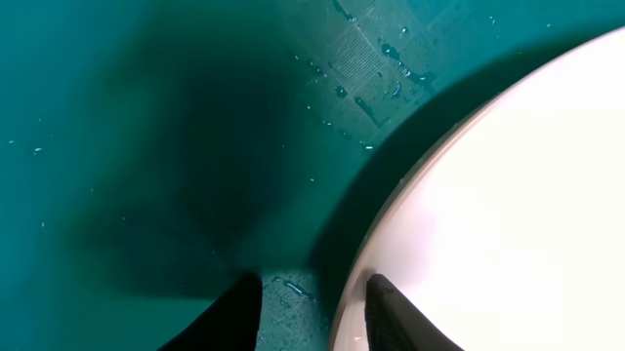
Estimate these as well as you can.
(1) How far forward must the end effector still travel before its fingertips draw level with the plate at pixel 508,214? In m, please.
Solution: 0.011
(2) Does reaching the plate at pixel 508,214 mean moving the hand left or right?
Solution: right
